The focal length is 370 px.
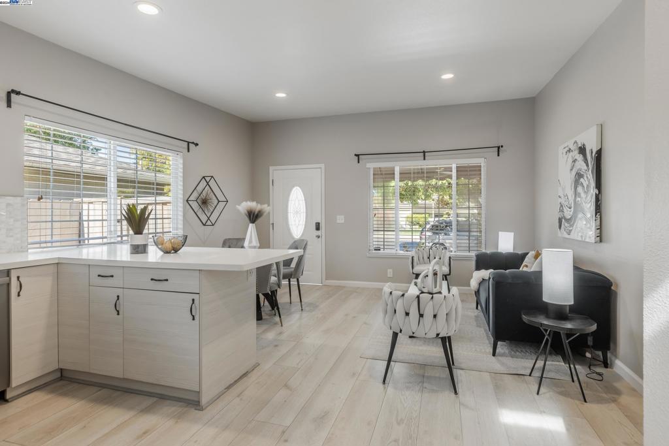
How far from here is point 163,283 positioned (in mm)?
2307

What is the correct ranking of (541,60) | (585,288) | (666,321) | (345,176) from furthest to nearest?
(345,176) → (541,60) → (585,288) → (666,321)

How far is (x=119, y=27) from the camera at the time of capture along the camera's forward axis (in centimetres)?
309

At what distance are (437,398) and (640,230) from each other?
5.78ft

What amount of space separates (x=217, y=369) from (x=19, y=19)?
3164 mm

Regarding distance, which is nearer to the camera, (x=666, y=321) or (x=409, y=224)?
(x=666, y=321)

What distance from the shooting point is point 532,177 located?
5156 mm

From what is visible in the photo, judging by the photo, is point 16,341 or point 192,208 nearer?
point 16,341

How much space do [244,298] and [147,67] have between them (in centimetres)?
287

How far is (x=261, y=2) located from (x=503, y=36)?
84.0 inches

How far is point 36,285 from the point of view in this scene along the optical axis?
2.48 m

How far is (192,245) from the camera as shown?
505cm

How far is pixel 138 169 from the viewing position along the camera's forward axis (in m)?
4.32

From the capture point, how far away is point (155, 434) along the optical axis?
6.48 ft

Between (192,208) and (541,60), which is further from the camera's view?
(192,208)

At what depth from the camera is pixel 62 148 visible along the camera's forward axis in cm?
348

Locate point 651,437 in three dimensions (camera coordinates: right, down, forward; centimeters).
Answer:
(71, 49, 83)

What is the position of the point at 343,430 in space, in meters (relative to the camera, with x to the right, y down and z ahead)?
(0.05, 1.14, 2.02)

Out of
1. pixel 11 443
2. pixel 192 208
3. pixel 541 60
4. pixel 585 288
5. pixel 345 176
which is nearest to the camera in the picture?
pixel 11 443

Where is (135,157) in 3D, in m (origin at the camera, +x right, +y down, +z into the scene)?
(-2.31, -0.77, 4.27)

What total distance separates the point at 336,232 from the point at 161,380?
400 centimetres

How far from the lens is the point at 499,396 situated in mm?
2391

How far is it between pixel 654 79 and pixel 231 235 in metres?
5.56
